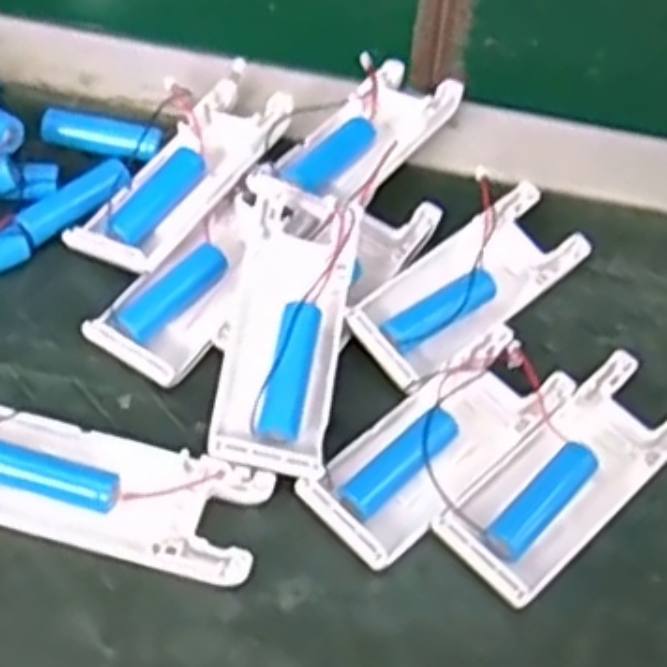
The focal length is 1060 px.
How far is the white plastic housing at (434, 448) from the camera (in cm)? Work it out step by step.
Endpoints: (361, 560), (569, 377)
True size: about 9.7 cm
Apparent size = sqrt((569 - 361)^2 + (560 - 377)^2) = 277 px
Distance from the camera = focal length * true size / apparent size = 1060 * 9.7 / 277 = 37.1 cm
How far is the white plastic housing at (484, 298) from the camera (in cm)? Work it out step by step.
Endpoints: (387, 375), (580, 232)
True size: about 9.2 cm
Apparent size = sqrt((580 - 387)^2 + (375 - 232)^2) = 240 px
Distance from the camera = focal length * true size / apparent size = 1060 * 9.2 / 240 = 40.6 cm
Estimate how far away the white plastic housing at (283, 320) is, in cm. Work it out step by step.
Endpoints: (276, 199), (233, 463)
True size: about 9.4 cm
Apparent size = sqrt((276 - 233)^2 + (463 - 199)^2) = 267 px
Distance from the camera = focal length * true size / apparent size = 1060 * 9.4 / 267 = 37.3 cm
